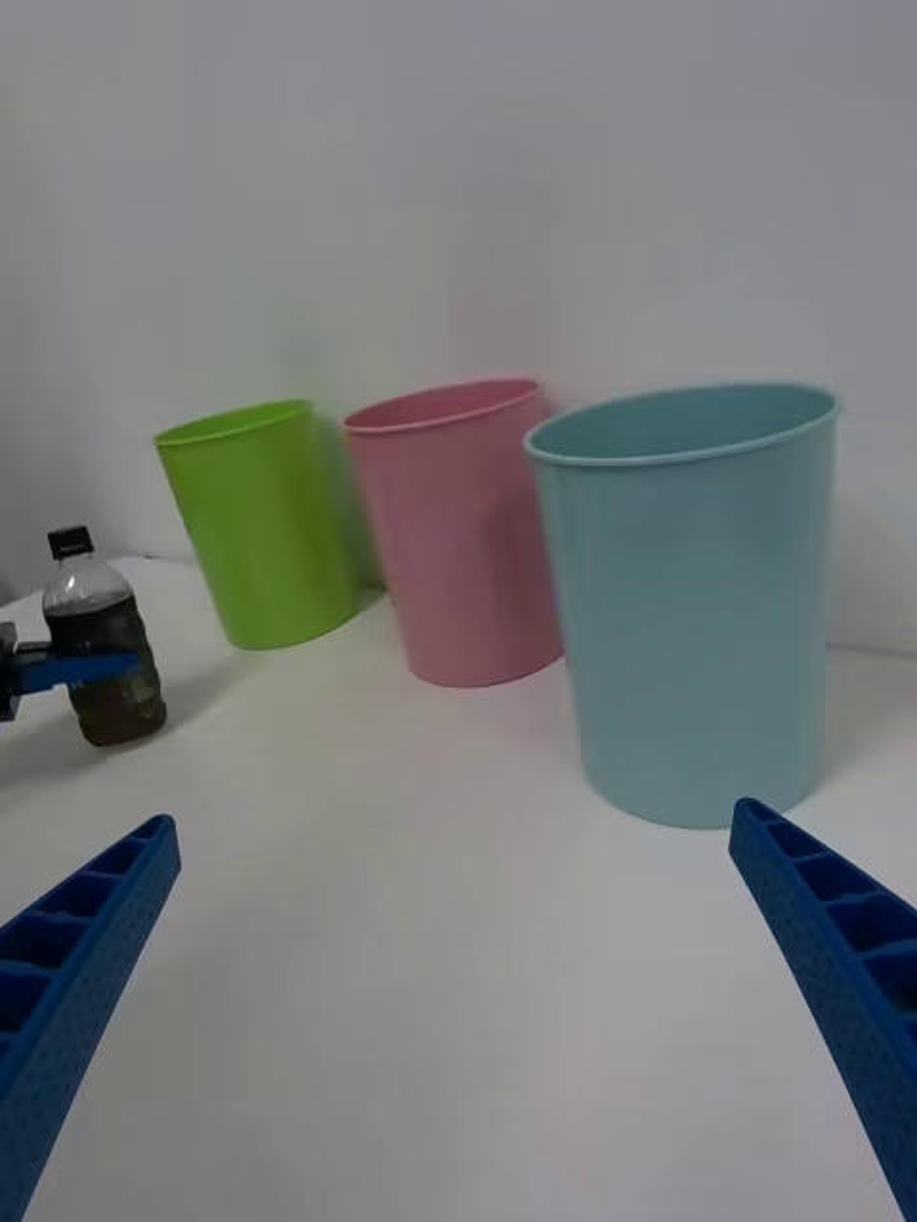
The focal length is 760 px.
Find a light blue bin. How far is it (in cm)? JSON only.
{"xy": [696, 592], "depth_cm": 34.9}
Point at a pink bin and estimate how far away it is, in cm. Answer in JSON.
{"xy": [459, 533], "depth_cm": 53.3}
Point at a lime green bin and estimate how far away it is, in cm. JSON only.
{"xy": [260, 522], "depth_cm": 68.2}
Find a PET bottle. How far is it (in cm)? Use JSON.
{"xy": [96, 648], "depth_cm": 58.4}
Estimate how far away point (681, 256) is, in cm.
47.8
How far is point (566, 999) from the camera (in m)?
0.347
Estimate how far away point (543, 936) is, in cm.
38.0
